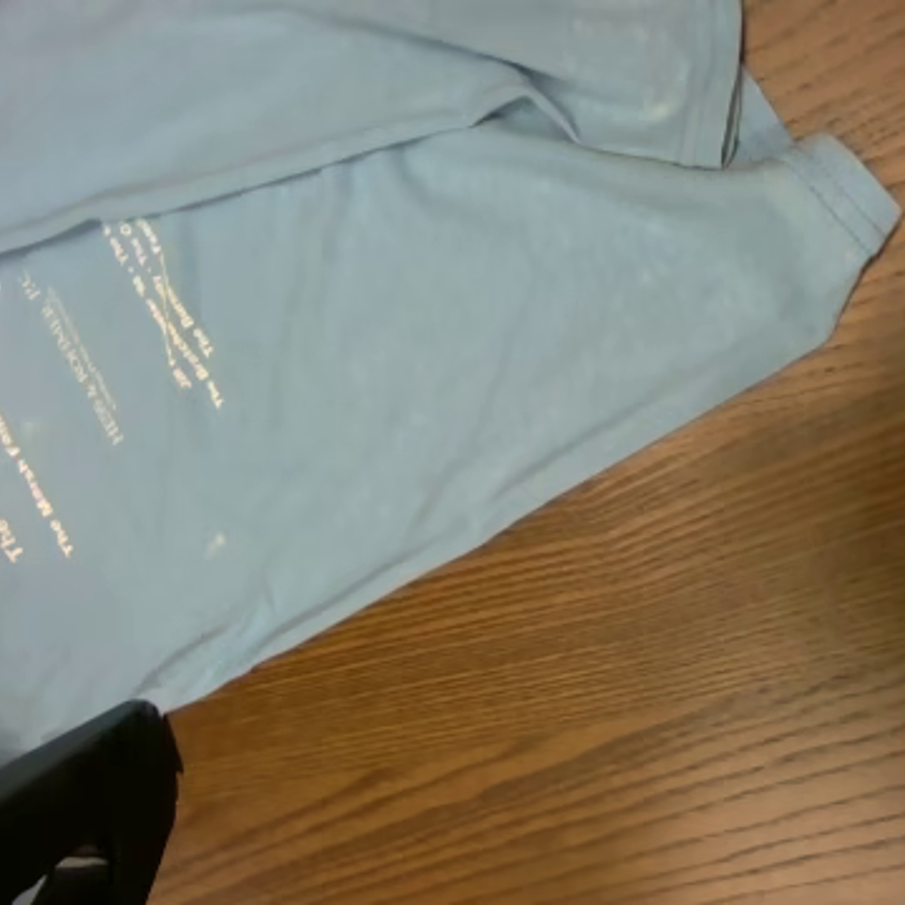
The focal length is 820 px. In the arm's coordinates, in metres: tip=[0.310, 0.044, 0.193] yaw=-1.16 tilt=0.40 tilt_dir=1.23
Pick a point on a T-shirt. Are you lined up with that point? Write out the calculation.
T-shirt: at (287, 272)
Where the gripper would land: (728, 461)
Gap right in the picture ≈ -0.178 m
Gap up in the picture ≈ 0.067 m
Picture right, in the arm's axes = (cos(yaw), sin(yaw)) = (cos(-1.16), sin(-1.16)) = (0.399, -0.917)
Picture up, in the arm's axes = (-sin(yaw), cos(yaw)) = (0.917, 0.399)
Move = gap right × picture right + gap up × picture up = -0.178 × (0.399, -0.917) + 0.067 × (0.917, 0.399) = (-0.010, 0.190) m
New position = tip + move = (0.310, 0.044) + (-0.010, 0.190) = (0.300, 0.234) m
Distance to move = √((-0.010)² + 0.190²) = 0.190 m
Lined up (within 0.02 m)? 0.190 ≥ 0.02, so no
